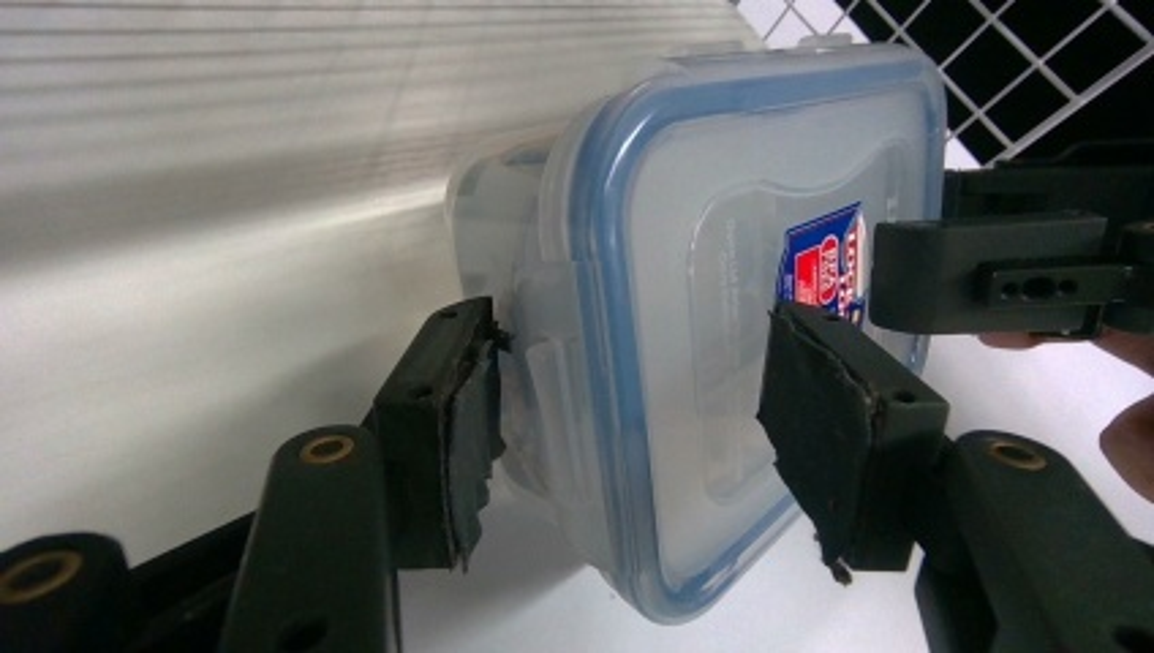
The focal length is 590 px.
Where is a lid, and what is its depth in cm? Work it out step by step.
Location: (728, 178)
Edge pixels: (707, 605), (737, 56)
Size in the image = √((737 − 707)² + (605 − 56)²) = 550 px
Real size ≈ 9.7 cm
Distance = focal length × real size / size in the image = 590 × 9.7 / 550 = 10.4 cm
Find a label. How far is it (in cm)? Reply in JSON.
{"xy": [823, 257], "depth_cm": 13.2}
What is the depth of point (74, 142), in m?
0.130
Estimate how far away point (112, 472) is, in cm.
10.5
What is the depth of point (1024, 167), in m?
0.174
